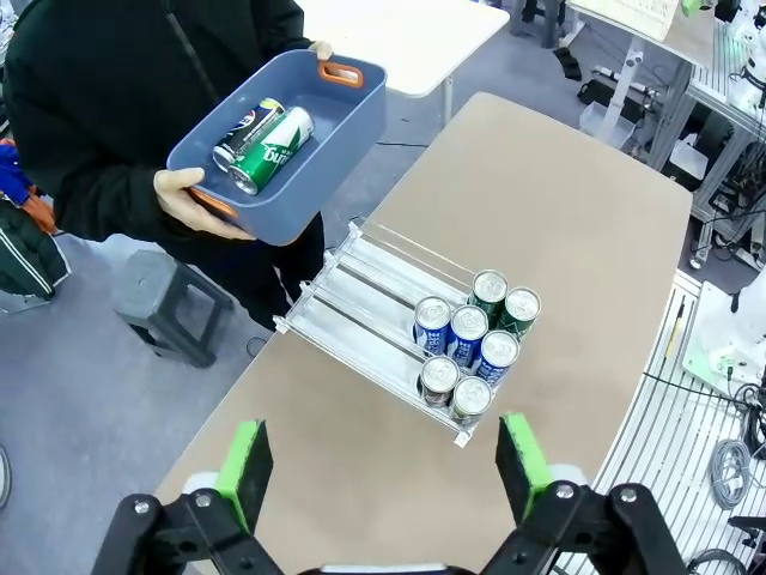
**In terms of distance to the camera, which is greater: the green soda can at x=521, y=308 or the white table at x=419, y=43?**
white table

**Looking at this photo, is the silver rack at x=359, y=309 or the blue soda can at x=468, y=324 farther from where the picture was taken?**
silver rack

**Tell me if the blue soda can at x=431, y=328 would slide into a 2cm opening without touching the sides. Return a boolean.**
False

